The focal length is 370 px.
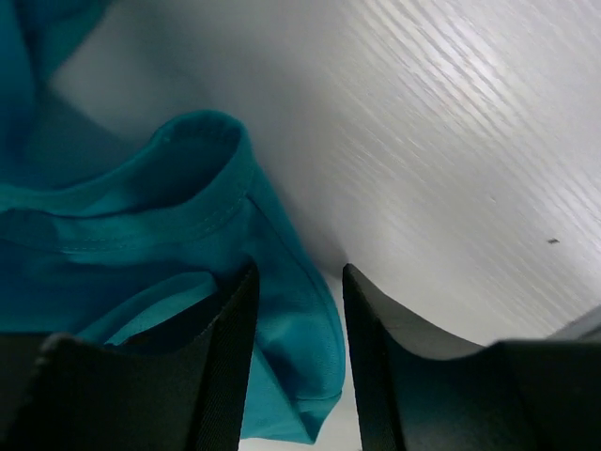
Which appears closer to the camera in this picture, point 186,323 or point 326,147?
point 186,323

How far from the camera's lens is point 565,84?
0.371ft

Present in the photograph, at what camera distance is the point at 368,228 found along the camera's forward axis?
13.9 centimetres

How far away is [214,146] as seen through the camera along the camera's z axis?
119mm

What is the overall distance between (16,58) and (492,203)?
0.16m

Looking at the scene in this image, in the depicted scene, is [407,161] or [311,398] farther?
[311,398]

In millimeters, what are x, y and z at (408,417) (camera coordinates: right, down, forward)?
(18, 33, 61)

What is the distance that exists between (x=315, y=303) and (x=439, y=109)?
0.09 m

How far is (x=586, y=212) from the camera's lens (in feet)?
0.44

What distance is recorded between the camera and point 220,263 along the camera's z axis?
0.13 m

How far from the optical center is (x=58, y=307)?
0.436ft

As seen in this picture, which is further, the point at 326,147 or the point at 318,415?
the point at 318,415

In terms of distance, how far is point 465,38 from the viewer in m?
0.11

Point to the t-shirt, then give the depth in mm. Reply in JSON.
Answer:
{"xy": [141, 235], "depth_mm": 126}

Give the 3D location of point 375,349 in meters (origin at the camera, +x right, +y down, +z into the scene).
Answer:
(0.015, 0.027, 0.080)

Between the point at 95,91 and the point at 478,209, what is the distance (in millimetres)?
138

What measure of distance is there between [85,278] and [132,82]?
72mm

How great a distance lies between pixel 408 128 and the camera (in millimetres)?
120
